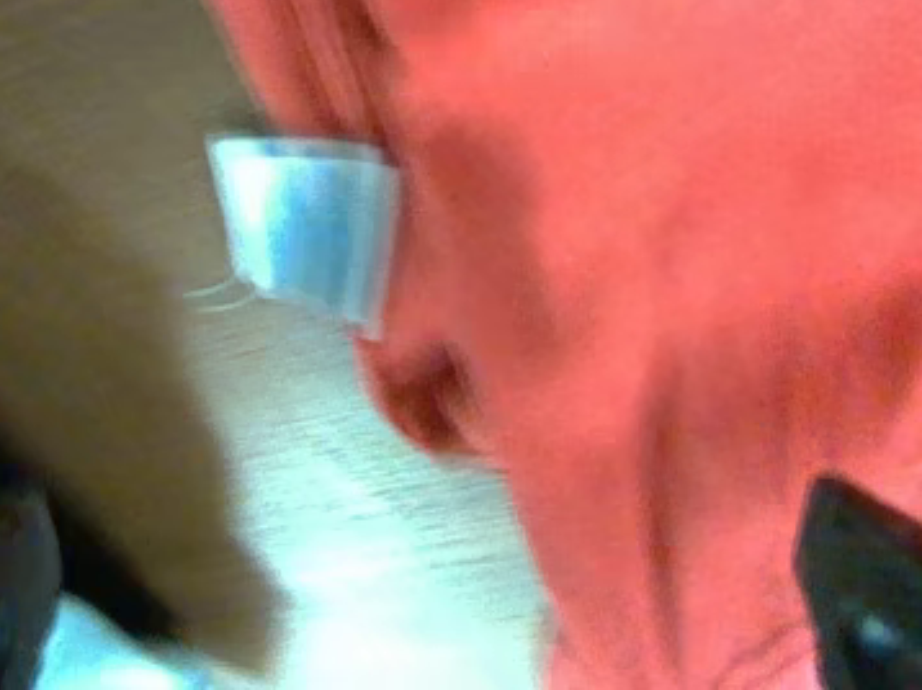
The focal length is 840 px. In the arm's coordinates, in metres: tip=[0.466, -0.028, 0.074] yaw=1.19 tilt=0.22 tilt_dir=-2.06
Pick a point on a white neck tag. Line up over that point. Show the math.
White neck tag: pixel (302, 227)
Going straight down, the gripper lands at: (514, 238)
Gap right in the picture: about -0.044 m
Gap up in the picture: about -0.003 m
Picture right, in the arm's axes = (cos(yaw), sin(yaw)) = (cos(1.19), sin(1.19)) = (0.372, 0.928)
Picture up, in the arm's axes = (-sin(yaw), cos(yaw)) = (-0.928, 0.372)
Move = gap right * picture right + gap up * picture up = -0.044 * (0.372, 0.928) + (-0.003) * (-0.928, 0.372) = (-0.014, -0.042) m
Target = tip + move = (0.466, -0.028) + (-0.014, -0.042) = (0.452, -0.070) m
Length of the move = sqrt((-0.014)^2 + (-0.042)^2) = 0.044 m
Lined up before moving (within 0.02 m)? 0.044 >= 0.02, so no
